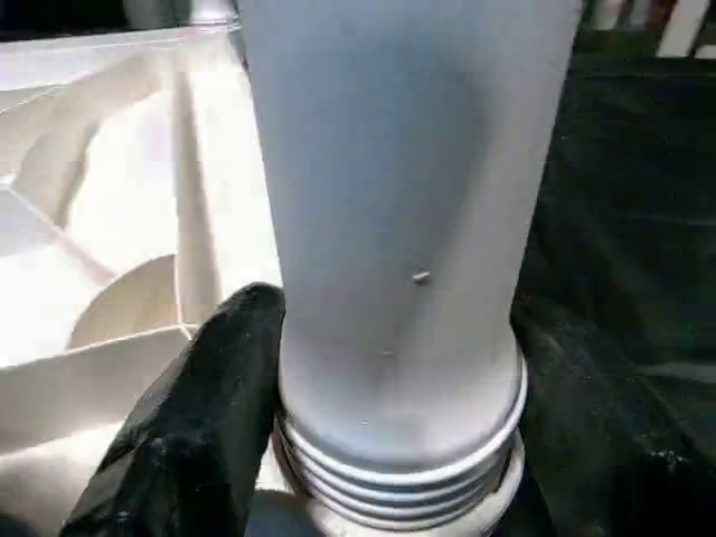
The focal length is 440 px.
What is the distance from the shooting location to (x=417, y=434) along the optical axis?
6.8 cm

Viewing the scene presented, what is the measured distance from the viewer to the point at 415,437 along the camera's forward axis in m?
0.068
